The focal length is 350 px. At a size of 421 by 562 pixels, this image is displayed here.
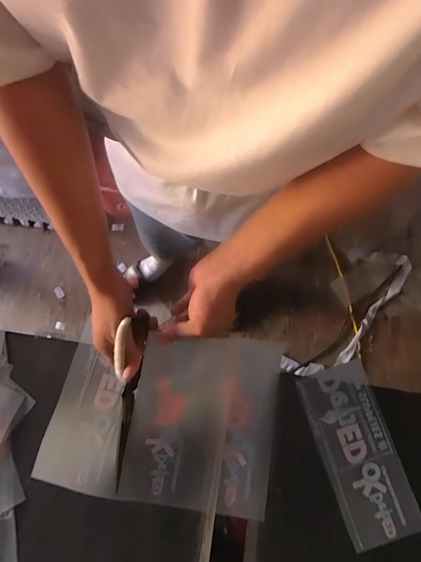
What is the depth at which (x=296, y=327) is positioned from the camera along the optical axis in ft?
4.268

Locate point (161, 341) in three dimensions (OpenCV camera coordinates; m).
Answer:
(-0.061, 0.076, 0.443)

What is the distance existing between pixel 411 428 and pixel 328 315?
2.348 feet

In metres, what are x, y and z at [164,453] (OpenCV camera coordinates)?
(-0.062, 0.236, 0.485)

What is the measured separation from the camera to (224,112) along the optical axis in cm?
27.4

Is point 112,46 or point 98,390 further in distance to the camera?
point 98,390

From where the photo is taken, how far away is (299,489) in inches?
19.06

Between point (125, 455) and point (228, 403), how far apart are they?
0.153 m

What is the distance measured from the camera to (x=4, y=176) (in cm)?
130.0

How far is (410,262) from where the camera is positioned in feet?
4.342

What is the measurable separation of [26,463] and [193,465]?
23.1cm

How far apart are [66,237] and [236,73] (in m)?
0.258

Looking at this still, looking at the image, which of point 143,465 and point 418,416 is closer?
point 143,465

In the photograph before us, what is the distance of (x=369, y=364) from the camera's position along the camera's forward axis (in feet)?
4.044

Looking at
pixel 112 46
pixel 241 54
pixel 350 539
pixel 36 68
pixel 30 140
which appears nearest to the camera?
pixel 241 54

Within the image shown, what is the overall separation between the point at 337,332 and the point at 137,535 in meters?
1.009

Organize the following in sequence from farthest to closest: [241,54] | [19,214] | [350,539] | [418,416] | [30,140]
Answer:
[19,214] > [418,416] > [350,539] > [30,140] > [241,54]

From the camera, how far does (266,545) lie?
1.536 feet

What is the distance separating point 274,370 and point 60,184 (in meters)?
0.372

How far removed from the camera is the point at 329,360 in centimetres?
126.6

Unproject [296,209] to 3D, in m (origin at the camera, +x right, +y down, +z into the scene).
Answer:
(0.091, -0.076, 0.375)

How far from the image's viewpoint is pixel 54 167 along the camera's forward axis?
36.9 centimetres

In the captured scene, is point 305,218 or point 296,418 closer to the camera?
point 305,218
